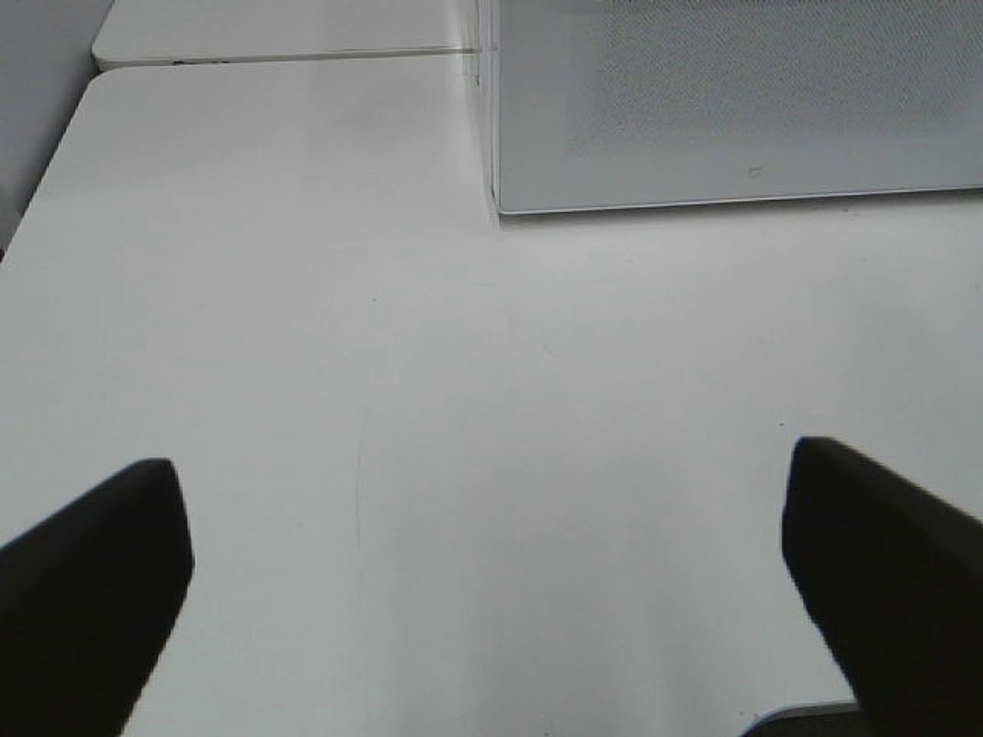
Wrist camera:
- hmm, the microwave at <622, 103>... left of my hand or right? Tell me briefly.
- Should be right.
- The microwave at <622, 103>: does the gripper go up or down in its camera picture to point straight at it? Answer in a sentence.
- That's a move up.
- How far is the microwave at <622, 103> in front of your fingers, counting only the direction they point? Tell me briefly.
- About 38.7 centimetres along the axis.
